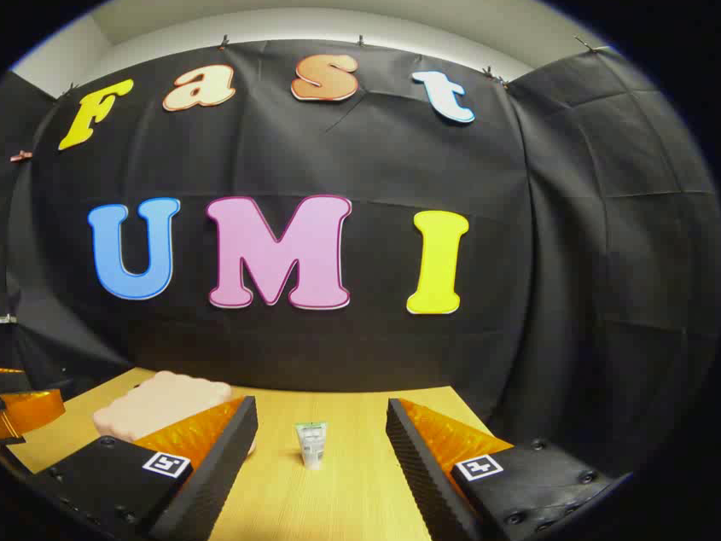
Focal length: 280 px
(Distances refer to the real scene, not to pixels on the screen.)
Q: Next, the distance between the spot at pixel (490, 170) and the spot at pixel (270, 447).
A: 1.026m
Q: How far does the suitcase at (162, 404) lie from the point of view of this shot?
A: 0.353m
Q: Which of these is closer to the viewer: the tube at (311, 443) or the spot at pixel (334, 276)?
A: the tube at (311, 443)
